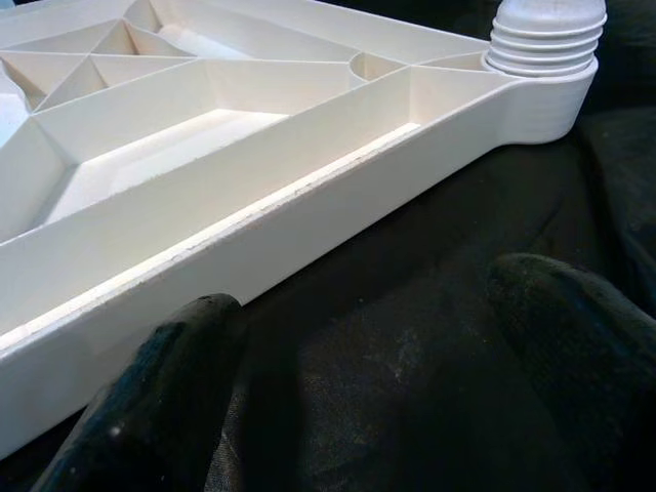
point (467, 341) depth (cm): 12.4
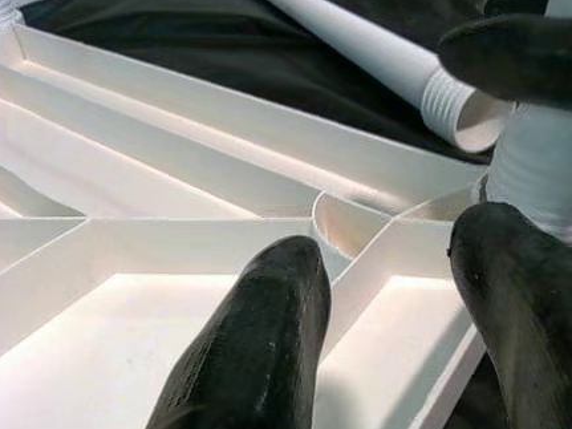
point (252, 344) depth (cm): 6.6
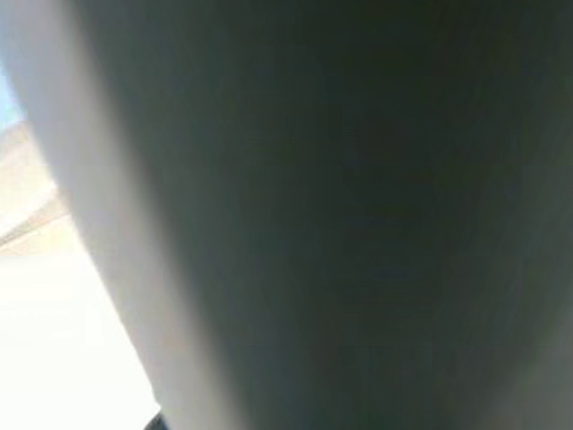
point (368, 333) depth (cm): 4.9
